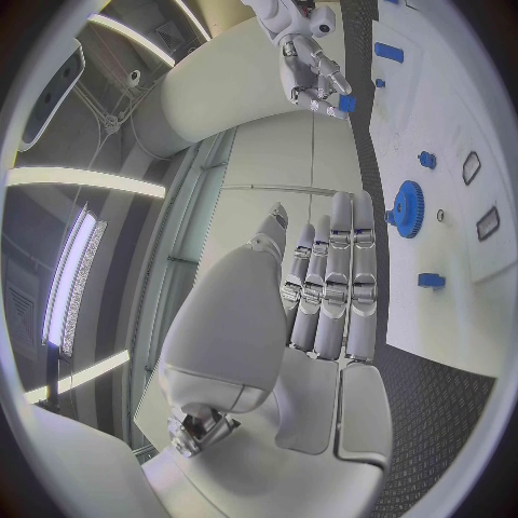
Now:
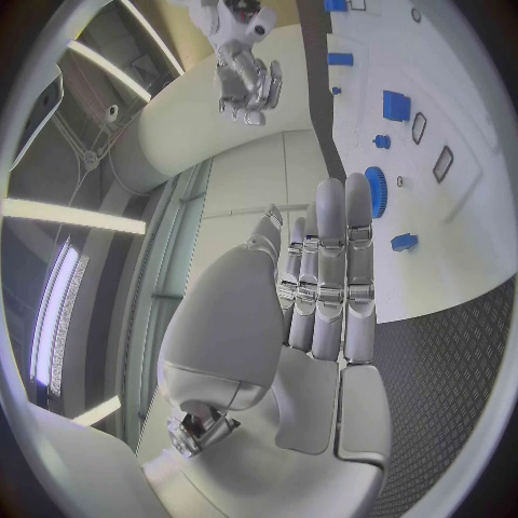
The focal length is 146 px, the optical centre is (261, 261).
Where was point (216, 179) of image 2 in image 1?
[240, 150]
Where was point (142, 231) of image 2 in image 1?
[162, 195]
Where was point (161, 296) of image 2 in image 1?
[177, 259]
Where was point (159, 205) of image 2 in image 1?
[180, 170]
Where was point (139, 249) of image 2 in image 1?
[158, 213]
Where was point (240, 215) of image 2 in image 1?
[261, 190]
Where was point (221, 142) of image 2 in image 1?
[247, 113]
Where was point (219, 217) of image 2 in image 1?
[240, 189]
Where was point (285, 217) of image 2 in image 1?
[308, 199]
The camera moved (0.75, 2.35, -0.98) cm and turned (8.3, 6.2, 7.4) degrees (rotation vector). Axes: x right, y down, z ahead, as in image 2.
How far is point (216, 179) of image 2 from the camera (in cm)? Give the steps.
Same point in image 1: (240, 150)
Lens distortion: too large to triangulate
Estimated depth ≈ 133.1 cm
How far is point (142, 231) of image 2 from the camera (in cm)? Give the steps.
Same point in image 1: (162, 195)
Lens distortion: too large to triangulate
Estimated depth ≈ 124.4 cm
